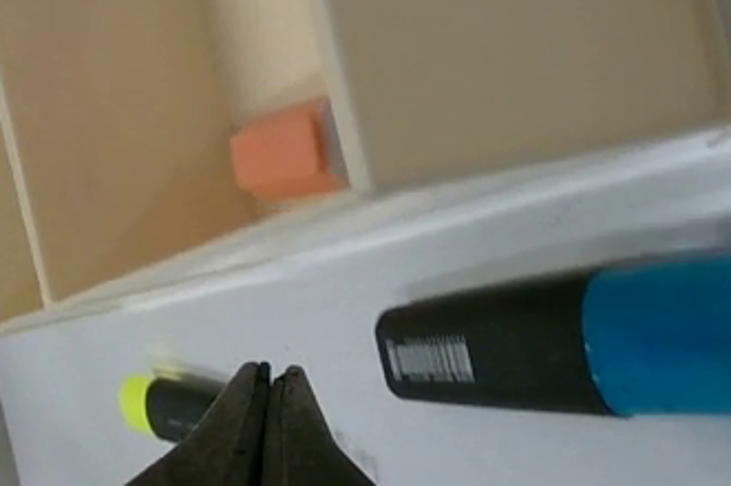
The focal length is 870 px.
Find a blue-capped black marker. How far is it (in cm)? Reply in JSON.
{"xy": [692, 334], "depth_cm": 13.8}
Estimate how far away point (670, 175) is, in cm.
15.0
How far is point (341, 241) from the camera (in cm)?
24.1
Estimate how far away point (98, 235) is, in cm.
24.9
